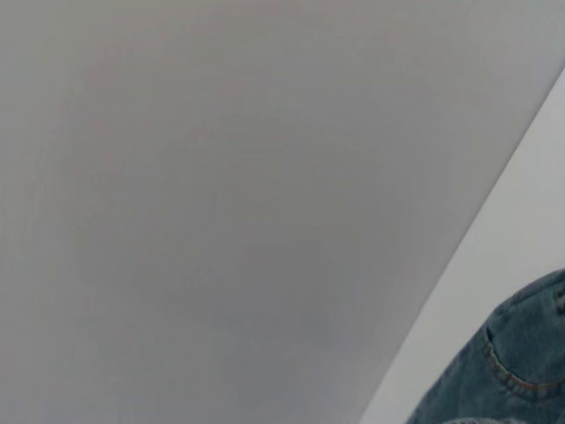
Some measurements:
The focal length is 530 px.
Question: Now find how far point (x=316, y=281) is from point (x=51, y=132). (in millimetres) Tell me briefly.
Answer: Looks like 242 millimeters.

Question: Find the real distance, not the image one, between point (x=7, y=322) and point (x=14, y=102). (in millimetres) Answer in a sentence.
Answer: The distance is about 208 millimeters.

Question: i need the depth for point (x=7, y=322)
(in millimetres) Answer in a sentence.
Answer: It's about 462 millimeters away.

